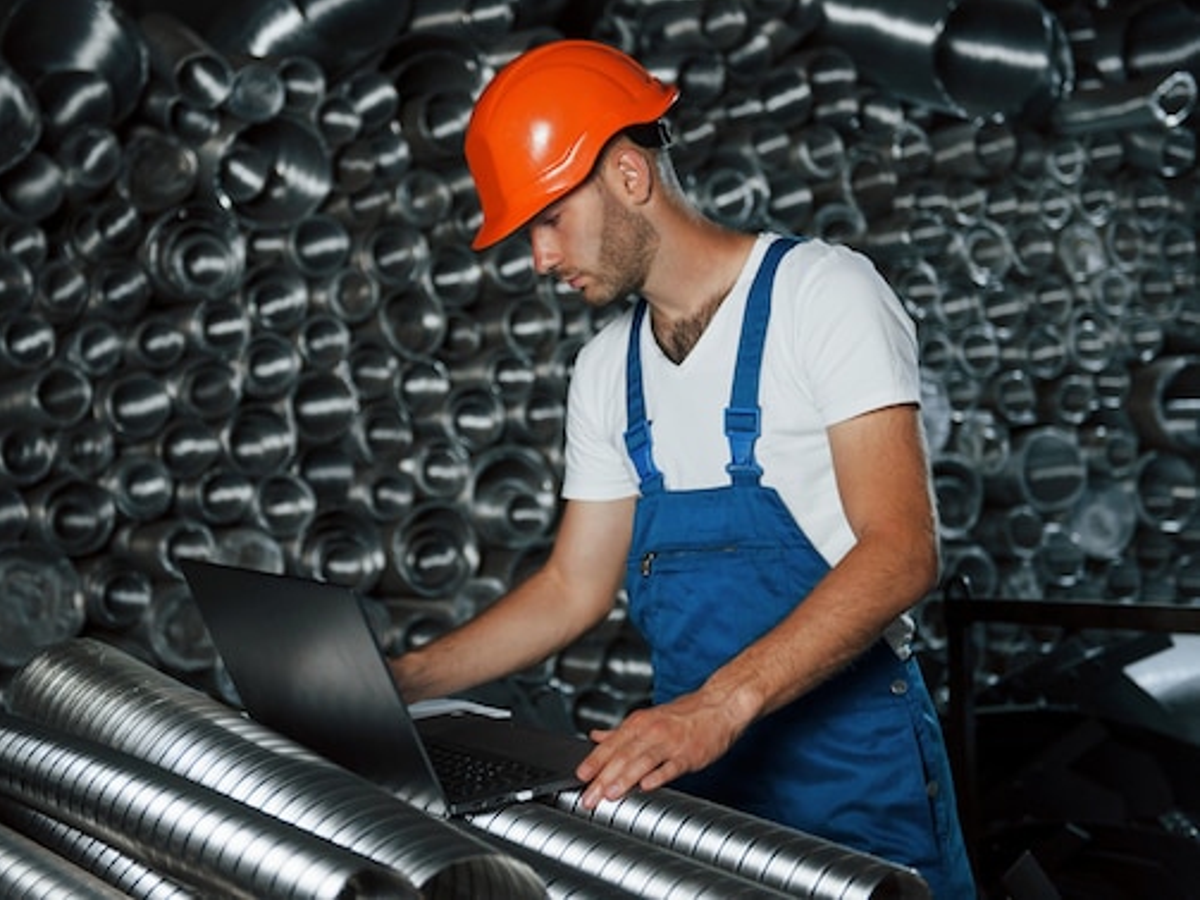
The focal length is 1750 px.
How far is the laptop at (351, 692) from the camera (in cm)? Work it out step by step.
Opposite edges: (178, 568), (580, 783)
True size ≈ 43.9 cm
Apparent size = √((580 - 178)² + (783 - 568)²) = 456 px
Distance = focal length × true size / apparent size = 1750 × 43.9 / 456 = 168.5 cm
